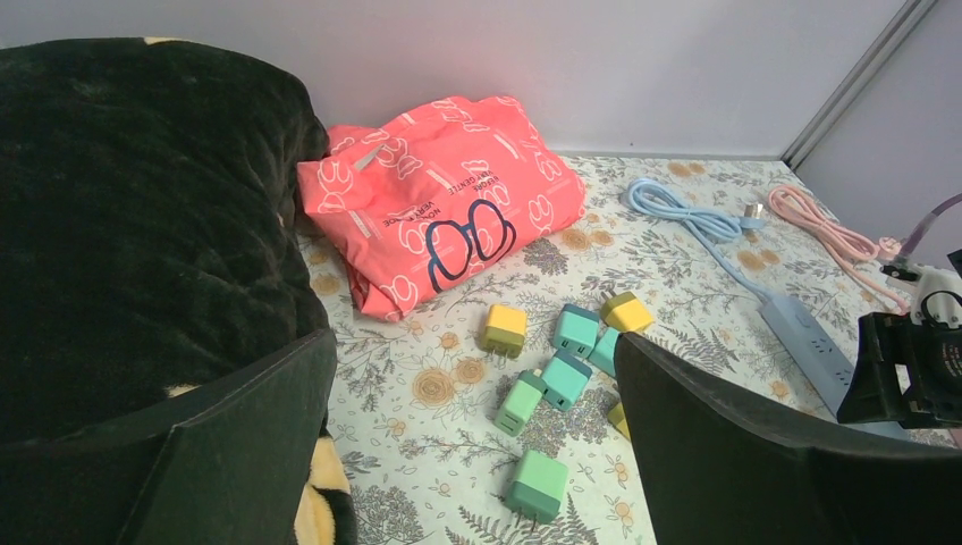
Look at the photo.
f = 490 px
Do you know how wide the plug seen at (626, 315) is?
Answer: about 50 mm
What depth would a depth sensor at the camera report for the pale blue power strip seen at (819, 358)?
Answer: about 555 mm
Checking: how far is the plug seen at (626, 315) from my camera right now?
Answer: about 535 mm
